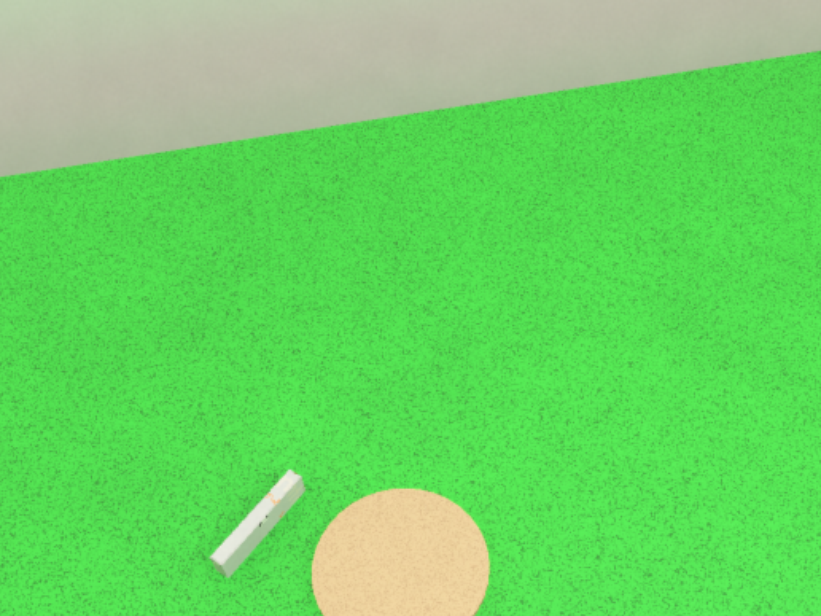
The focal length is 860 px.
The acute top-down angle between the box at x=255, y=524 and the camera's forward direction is 39 deg.
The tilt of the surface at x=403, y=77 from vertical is 0 deg.
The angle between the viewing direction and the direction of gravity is 43 deg.
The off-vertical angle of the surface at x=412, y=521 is 90 deg.
